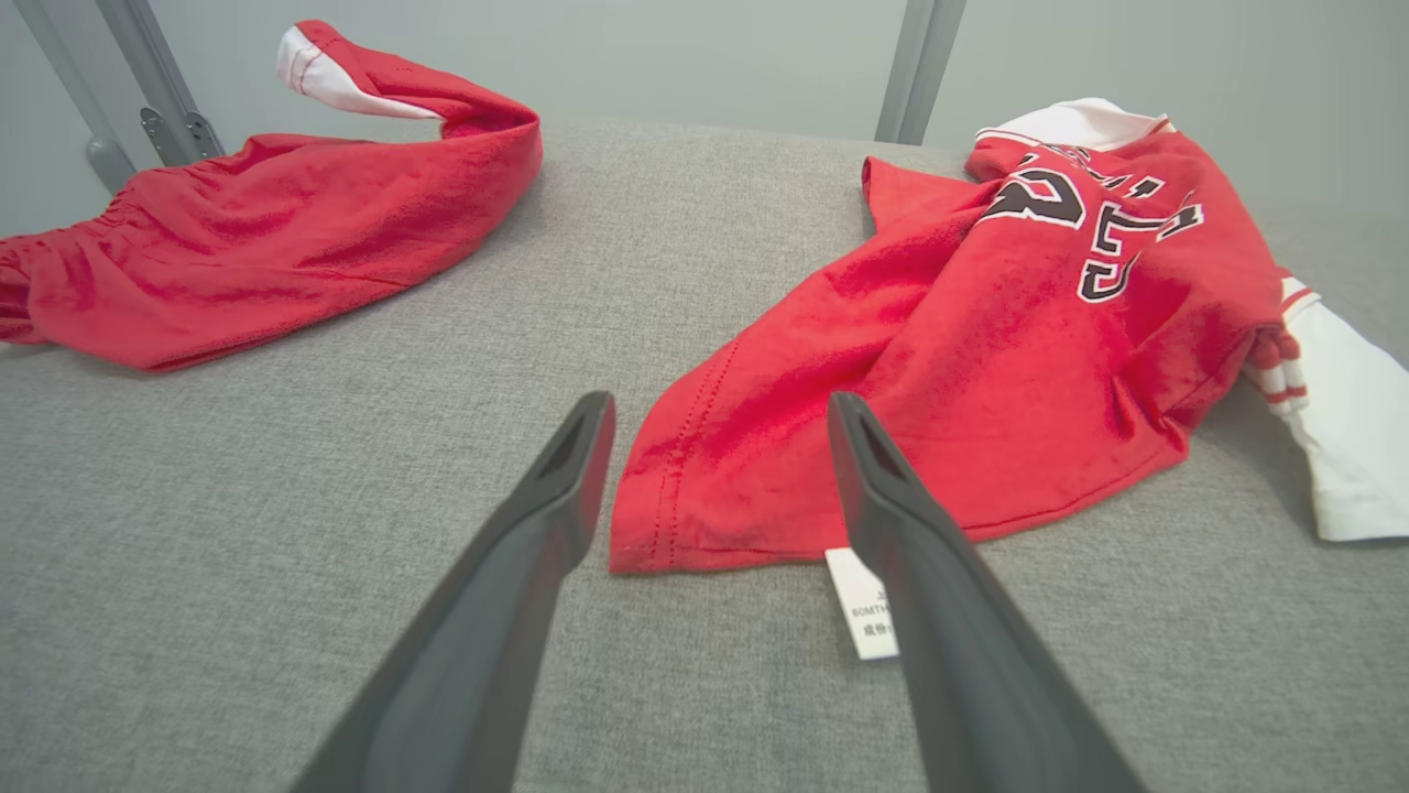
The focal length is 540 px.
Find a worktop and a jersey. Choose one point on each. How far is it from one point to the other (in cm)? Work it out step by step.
Worktop: at (220, 497), depth ~ 16.3 cm
Jersey: at (936, 365), depth ~ 18.4 cm
Offset in the image plane ~ 23.8 cm
Depth offset = 18.4 - 16.3 = 2.1 cm
Distance = sqrt(offset in the image plane**2 + depth offset**2) = sqrt(23.8**2 + 2.1**2) = 23.9 cm
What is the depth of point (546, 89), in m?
0.699
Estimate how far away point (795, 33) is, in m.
0.637
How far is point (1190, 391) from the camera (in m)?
0.184
